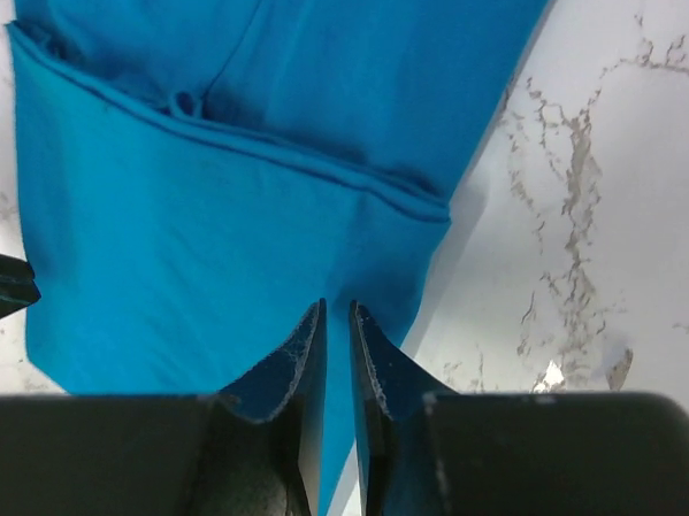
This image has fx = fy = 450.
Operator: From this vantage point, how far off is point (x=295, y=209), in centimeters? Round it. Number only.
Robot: 15
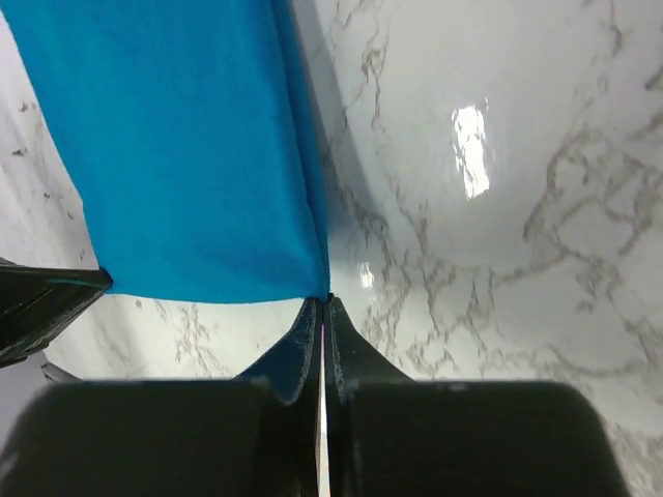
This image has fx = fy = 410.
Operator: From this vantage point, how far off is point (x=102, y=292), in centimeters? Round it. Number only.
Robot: 30
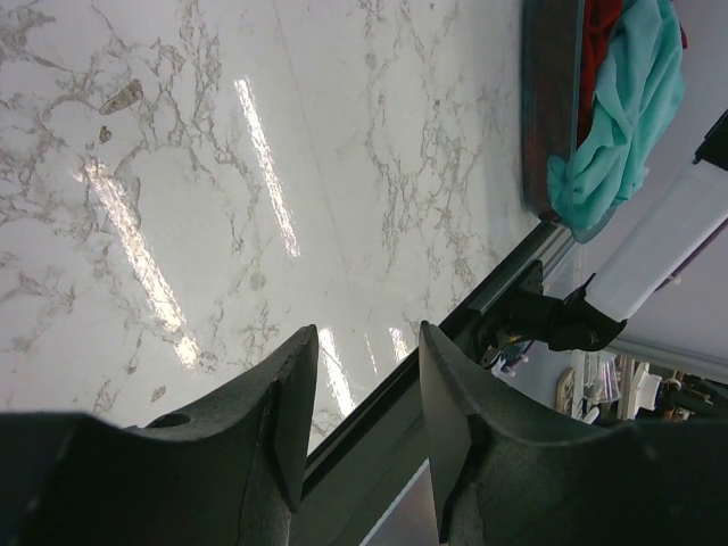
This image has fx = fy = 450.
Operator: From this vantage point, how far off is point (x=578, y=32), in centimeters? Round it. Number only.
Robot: 45
